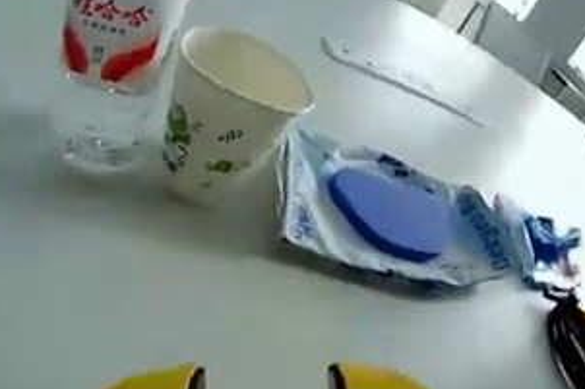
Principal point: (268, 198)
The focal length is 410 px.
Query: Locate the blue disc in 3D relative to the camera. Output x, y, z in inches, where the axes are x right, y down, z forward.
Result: (3.6, 0.9, 10.9)
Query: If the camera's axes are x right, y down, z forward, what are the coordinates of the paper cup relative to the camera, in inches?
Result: (-0.5, -1.6, 6.8)
